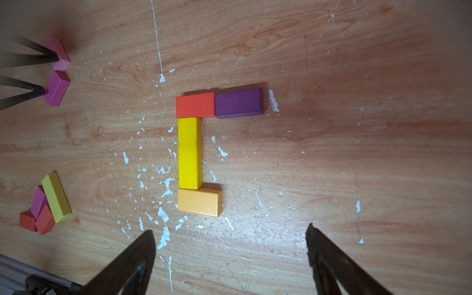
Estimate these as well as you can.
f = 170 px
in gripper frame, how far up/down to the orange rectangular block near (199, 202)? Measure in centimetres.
7.4 down

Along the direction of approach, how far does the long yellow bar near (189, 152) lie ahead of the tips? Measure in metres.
0.134

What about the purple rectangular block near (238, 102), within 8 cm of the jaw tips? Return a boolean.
false

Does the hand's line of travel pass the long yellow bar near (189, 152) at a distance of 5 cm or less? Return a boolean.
false

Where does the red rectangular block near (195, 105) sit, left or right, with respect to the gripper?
left

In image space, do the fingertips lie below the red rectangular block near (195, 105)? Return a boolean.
true

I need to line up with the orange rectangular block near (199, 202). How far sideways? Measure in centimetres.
4.3 to the left

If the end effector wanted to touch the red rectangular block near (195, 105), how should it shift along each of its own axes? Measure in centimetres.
4.9 to the left, 3.2 up, 15.7 forward

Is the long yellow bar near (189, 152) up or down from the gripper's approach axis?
down

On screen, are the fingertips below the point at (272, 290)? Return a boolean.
false

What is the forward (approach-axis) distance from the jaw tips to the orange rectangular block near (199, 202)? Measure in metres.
0.101

